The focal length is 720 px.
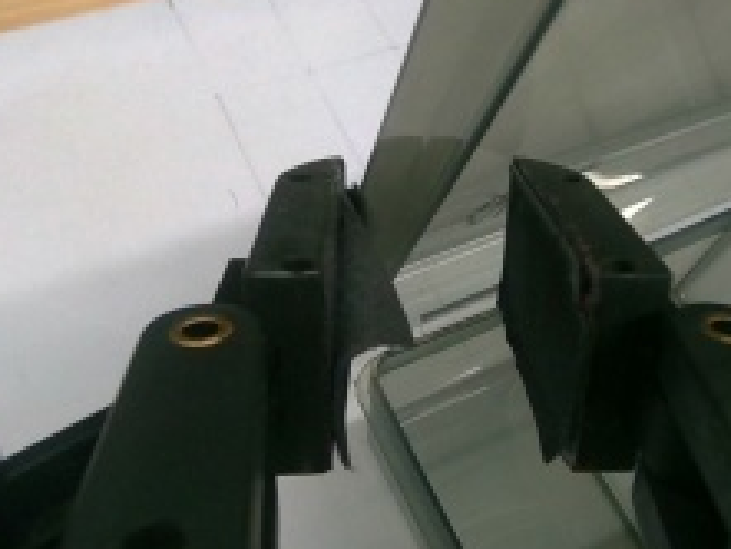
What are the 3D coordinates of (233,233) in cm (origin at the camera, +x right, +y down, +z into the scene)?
(-3.6, -1.1, 19.9)

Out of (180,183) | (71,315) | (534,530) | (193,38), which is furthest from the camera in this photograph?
(193,38)

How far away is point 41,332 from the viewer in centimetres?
18.1

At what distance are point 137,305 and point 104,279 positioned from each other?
0.012 m

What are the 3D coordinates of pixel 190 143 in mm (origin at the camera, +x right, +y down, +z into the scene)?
(-52, -39, 213)

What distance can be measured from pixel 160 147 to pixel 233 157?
2.1 cm

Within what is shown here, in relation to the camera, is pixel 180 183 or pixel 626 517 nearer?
pixel 626 517

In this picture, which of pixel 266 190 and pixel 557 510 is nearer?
pixel 557 510

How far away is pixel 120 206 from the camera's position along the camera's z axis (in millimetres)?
201

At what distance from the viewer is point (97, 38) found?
0.232 metres

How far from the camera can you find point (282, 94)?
225 mm

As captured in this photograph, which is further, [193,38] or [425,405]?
[193,38]

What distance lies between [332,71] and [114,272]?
9.5cm

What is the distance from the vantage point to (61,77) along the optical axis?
0.223 m

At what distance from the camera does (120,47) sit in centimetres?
23.1

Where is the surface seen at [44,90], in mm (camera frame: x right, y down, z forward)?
(-97, -56, 220)

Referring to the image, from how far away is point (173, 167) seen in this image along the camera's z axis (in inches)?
8.23

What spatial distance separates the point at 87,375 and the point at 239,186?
6.6 cm

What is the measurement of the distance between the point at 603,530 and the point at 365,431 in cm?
6.0

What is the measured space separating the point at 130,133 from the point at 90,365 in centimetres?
7.3

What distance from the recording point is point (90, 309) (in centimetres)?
18.5

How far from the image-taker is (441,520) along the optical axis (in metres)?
0.125

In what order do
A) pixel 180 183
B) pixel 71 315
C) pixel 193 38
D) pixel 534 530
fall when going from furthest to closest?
pixel 193 38
pixel 180 183
pixel 71 315
pixel 534 530
